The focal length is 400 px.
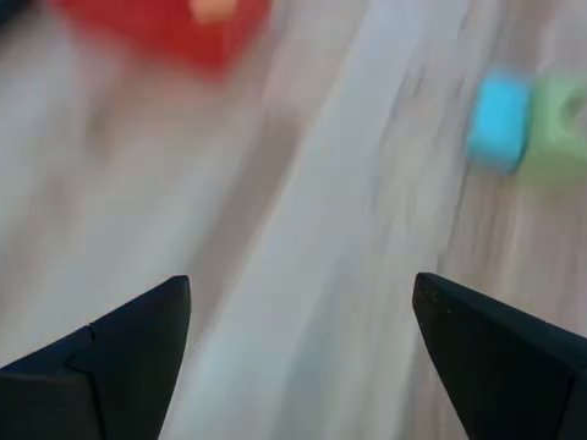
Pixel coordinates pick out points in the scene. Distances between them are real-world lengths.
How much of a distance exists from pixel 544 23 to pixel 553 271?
20.4cm

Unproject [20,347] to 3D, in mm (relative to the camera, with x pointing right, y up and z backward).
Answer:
(-128, -60, -175)

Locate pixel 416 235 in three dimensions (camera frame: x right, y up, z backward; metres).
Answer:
(0.067, -0.008, -0.223)

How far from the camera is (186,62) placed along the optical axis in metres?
0.261

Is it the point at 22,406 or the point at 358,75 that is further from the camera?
the point at 358,75

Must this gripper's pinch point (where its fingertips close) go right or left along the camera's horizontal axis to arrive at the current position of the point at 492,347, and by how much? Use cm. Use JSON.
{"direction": "right", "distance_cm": 3.5}

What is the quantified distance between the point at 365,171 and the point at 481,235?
73 millimetres

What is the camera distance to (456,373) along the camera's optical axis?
8.9 centimetres

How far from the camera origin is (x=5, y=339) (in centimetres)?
17.6

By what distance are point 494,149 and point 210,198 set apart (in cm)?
17.0

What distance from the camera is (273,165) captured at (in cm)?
23.3

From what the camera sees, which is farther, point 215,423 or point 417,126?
point 417,126

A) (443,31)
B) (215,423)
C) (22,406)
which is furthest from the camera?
(443,31)

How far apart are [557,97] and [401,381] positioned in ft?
0.605

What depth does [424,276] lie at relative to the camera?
106 millimetres

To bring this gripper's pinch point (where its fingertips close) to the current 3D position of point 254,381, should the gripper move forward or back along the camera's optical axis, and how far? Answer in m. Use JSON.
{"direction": "forward", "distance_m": 0.071}

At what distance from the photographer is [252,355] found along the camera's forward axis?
186mm

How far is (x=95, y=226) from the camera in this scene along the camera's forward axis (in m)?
0.205

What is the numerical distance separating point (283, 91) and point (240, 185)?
76 millimetres

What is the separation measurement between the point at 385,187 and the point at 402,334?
8.3 cm

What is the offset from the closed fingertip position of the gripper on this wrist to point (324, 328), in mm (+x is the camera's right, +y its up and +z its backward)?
(13, -33, -85)

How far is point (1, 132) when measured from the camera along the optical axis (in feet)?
0.733

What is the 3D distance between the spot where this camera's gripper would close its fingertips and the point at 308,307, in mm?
92

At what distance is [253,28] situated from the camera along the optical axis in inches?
11.04

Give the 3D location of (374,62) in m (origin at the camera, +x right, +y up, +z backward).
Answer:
(0.055, 0.108, -0.277)

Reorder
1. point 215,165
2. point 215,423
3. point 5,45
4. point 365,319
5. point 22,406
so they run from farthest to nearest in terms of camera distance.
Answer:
point 5,45
point 215,165
point 365,319
point 215,423
point 22,406

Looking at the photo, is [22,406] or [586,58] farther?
[586,58]
